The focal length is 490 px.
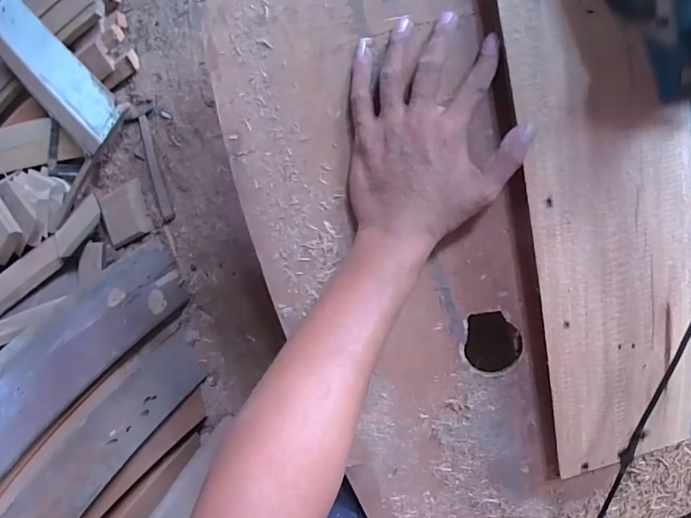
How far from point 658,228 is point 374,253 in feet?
0.833

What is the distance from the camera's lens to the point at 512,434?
1.503 ft

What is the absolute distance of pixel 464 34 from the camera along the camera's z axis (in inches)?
14.82

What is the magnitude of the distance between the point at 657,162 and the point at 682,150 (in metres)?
0.029

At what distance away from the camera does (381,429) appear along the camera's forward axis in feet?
1.540

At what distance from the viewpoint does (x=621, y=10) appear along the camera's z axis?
301 millimetres

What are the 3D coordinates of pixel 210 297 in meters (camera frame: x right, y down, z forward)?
(-0.337, 0.079, 1.167)

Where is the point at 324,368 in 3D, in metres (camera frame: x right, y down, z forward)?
(-0.014, 0.068, 0.307)

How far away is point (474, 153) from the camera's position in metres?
0.401

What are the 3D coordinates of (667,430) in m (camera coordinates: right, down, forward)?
(0.345, 0.182, 0.418)

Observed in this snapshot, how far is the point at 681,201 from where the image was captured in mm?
360

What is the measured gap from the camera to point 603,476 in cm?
46.7

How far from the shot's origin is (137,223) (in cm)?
112.7

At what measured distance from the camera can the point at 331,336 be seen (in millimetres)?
324
